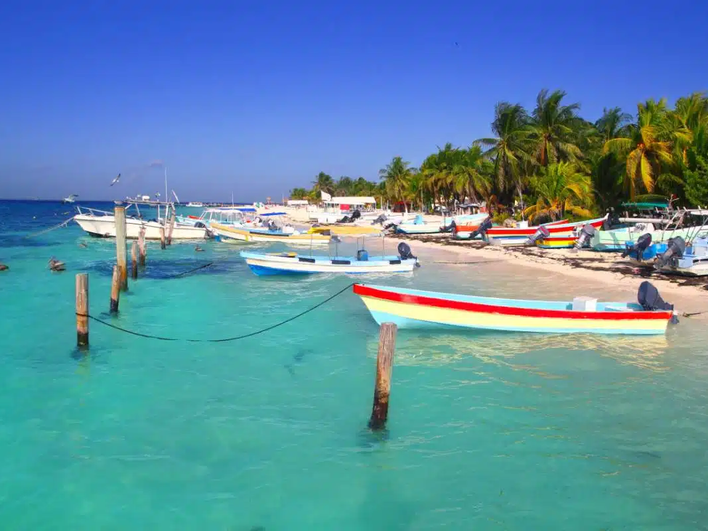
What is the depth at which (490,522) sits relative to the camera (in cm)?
670

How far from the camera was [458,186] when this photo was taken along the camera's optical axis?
47809mm

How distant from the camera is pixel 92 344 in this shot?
14041mm

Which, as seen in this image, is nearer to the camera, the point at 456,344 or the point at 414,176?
the point at 456,344

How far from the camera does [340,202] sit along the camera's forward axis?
75997 mm

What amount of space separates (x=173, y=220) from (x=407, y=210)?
39538 mm

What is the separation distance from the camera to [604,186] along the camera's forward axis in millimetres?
34592

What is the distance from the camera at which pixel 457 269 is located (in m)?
26.6

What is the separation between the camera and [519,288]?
67.1ft

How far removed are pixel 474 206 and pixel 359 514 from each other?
171 ft

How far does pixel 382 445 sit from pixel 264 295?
42.8 feet

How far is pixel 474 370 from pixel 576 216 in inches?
1029

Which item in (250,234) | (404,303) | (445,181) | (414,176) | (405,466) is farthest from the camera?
(414,176)

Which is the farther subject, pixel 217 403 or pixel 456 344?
pixel 456 344

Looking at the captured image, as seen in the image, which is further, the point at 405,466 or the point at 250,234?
the point at 250,234

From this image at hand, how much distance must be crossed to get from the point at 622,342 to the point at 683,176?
1847 centimetres

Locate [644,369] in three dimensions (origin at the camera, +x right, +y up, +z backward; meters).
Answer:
(6.06, -2.17, -11.40)

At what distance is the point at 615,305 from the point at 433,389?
633 cm

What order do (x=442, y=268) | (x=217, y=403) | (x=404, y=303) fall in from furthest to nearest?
(x=442, y=268) > (x=404, y=303) > (x=217, y=403)

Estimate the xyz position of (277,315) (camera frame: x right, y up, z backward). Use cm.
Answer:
(-239, -156, -1728)

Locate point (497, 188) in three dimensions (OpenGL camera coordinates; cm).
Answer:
(1196, 645, -4587)

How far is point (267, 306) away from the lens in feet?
61.4

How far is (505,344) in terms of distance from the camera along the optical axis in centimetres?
1330
